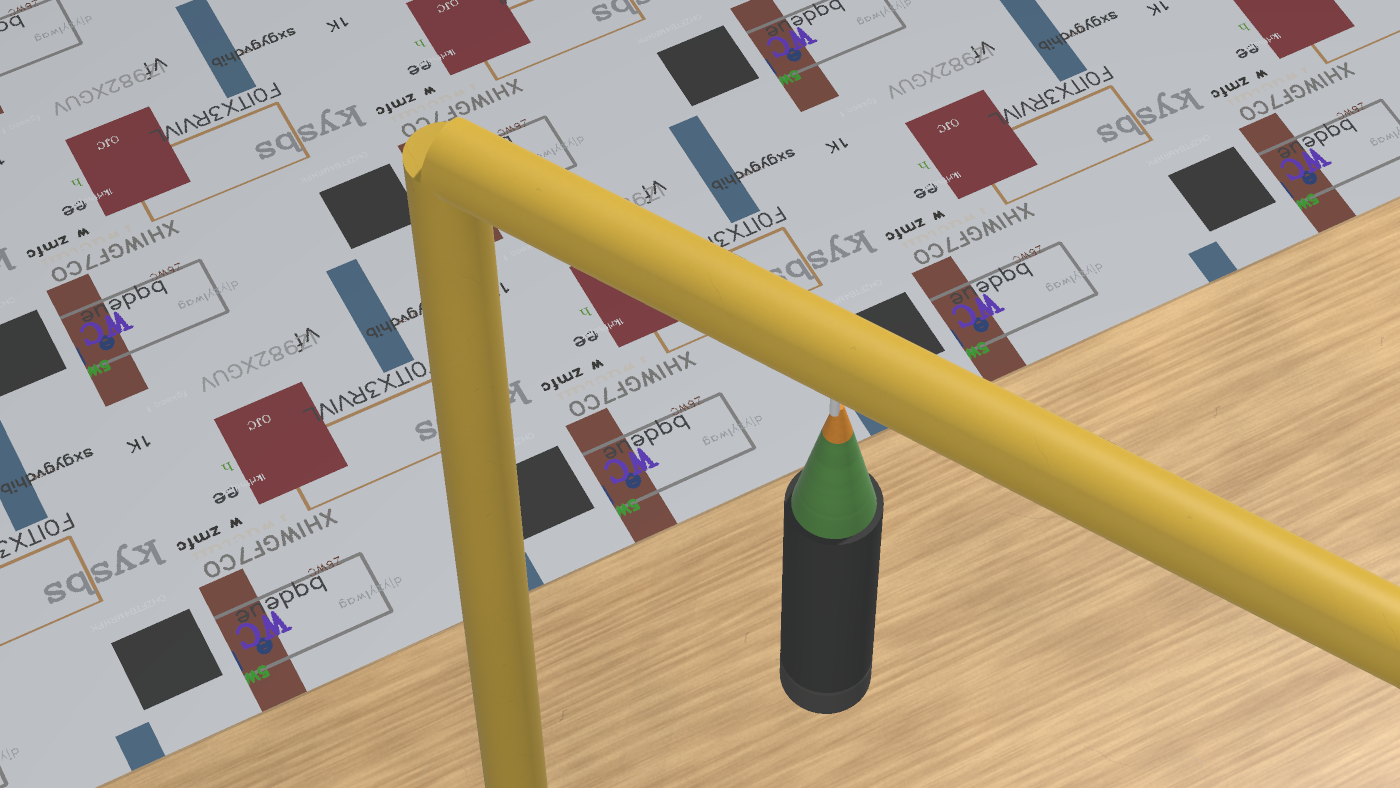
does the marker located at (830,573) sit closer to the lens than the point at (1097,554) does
yes

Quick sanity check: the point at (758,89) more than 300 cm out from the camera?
no

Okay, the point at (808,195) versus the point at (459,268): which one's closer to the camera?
the point at (459,268)

